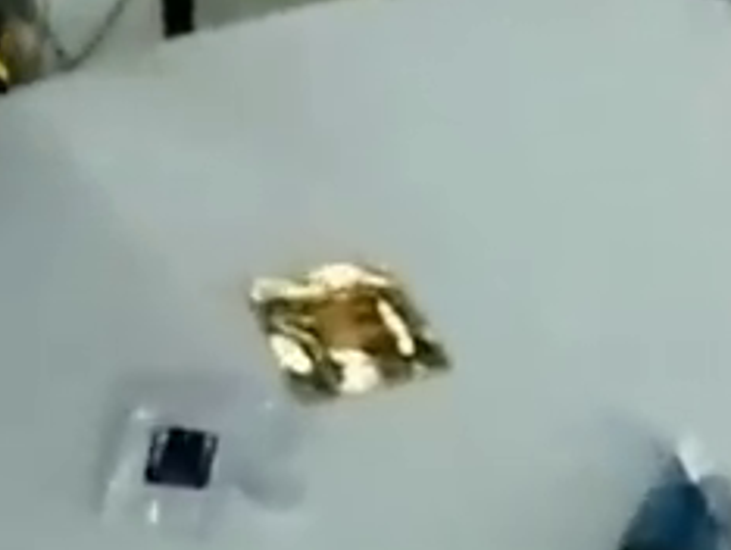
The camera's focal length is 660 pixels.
The z-distance from the camera to the gold wrapper at (348, 332) is 10.0 in.
The gold wrapper at (348, 332) is roughly 2.4 in across.
